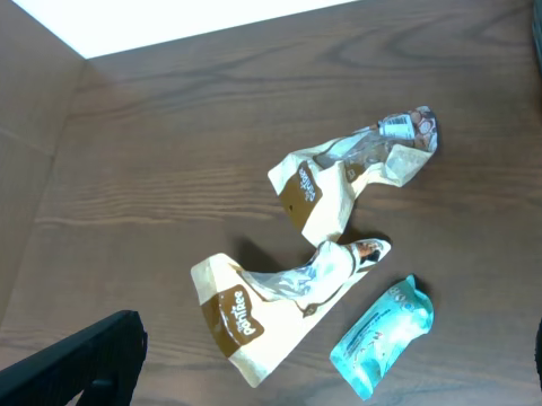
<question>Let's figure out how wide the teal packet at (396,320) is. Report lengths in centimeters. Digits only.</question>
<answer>5</answer>
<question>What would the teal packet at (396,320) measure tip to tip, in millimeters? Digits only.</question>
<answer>112</answer>
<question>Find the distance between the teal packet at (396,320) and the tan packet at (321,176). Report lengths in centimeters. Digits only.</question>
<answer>17</answer>
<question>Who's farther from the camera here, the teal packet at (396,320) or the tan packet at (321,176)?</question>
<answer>tan packet</answer>
